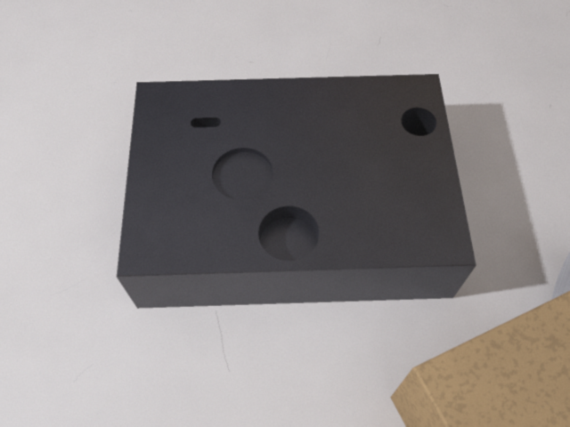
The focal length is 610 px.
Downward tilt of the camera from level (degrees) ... 62 deg
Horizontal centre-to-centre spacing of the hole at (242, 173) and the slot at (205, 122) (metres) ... 0.037 m
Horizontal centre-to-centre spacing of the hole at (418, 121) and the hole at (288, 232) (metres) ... 0.094 m
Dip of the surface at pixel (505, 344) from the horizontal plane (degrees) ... 0 deg
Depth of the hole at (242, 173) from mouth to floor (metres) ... 0.004 m
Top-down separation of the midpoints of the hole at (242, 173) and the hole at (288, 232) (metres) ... 0.040 m
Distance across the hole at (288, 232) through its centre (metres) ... 0.029 m
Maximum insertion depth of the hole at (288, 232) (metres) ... 0.013 m
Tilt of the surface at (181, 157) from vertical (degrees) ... 90 deg
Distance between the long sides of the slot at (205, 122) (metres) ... 0.006 m
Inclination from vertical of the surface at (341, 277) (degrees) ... 0 deg
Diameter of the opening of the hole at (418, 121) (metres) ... 0.019 m
